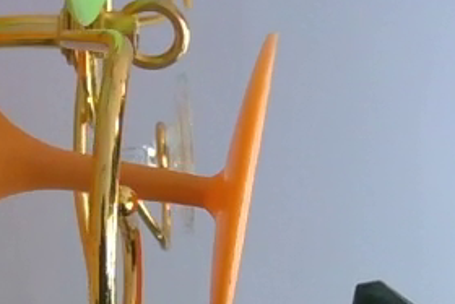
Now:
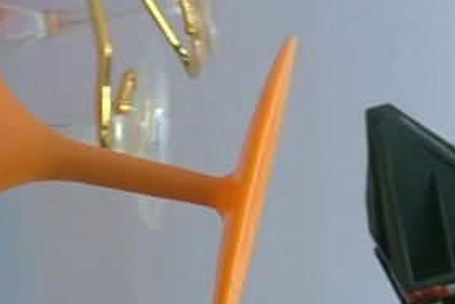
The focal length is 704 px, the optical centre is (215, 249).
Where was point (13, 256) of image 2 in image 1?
out of view
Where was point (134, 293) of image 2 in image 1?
out of view
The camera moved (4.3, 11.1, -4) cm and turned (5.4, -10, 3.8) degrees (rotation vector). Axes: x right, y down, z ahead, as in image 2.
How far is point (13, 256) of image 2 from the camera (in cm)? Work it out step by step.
Match in image 1: out of view, so can't triangulate
Estimated depth ≈ 89.6 cm
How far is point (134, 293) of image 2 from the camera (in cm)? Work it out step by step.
Match in image 1: out of view, so can't triangulate
Estimated depth ≈ 88.2 cm
